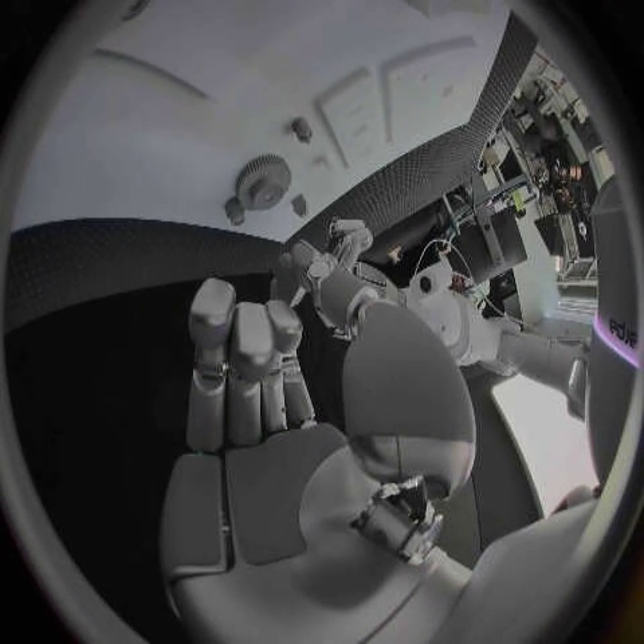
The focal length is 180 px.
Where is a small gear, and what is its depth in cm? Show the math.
Position in the image: (262, 184)
Edges: (263, 156), (263, 209)
Span in pixels = 209 - 156 = 53 px
Actual span ≈ 4.7 cm
Distance = focal length * actual span / span in pixels = 180 * 4.7 / 53 = 16.0 cm
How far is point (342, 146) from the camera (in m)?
0.166
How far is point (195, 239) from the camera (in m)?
0.195
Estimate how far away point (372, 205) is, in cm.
38.6
